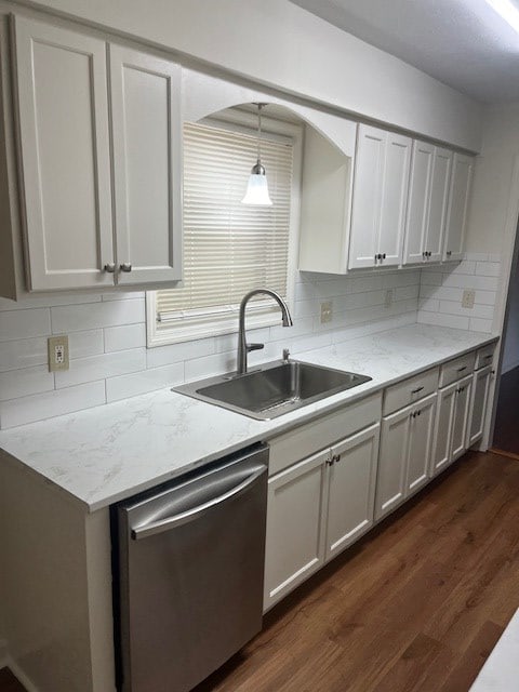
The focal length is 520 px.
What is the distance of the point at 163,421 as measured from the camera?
73.2 inches

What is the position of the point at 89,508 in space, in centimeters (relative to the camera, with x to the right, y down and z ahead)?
(-42, 40, 130)

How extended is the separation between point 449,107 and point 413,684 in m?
2.95

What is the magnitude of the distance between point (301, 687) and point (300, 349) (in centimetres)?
158

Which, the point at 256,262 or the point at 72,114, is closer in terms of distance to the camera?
the point at 72,114

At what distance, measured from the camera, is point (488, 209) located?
358cm

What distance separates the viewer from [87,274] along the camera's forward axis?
1.51 meters

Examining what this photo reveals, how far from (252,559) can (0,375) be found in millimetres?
1048

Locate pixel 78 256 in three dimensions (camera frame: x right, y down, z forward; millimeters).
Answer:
(-514, -253, 1489)

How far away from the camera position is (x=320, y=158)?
2.63 metres

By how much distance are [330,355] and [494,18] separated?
166 cm

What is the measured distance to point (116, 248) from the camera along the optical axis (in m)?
1.57

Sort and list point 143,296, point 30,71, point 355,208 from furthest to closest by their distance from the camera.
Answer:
point 355,208, point 143,296, point 30,71

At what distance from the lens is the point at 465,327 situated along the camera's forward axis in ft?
12.4

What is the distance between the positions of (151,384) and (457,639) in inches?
63.0

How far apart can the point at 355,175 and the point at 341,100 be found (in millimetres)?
373

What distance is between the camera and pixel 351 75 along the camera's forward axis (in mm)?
2322

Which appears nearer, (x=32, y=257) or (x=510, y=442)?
(x=32, y=257)

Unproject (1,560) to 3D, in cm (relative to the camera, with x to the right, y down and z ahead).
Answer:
(-90, 75, 183)

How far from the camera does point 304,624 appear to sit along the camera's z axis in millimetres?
2137

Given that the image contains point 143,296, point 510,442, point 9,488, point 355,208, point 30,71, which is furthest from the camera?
point 510,442

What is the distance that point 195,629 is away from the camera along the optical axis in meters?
1.66
